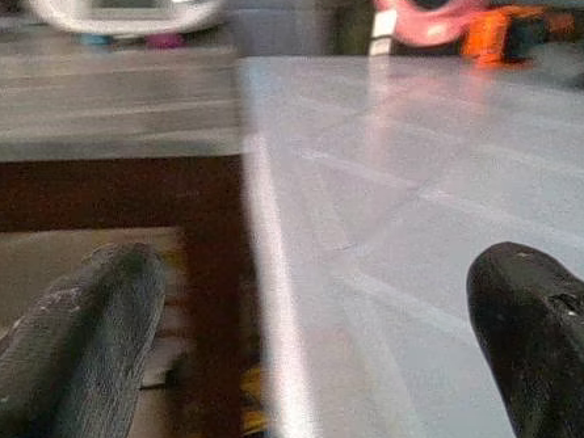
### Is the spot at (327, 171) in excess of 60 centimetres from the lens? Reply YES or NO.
NO.

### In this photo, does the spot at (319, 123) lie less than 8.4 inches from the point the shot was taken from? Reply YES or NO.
NO.

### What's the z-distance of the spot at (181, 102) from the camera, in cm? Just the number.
47.4

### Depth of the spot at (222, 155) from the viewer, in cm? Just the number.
40.7

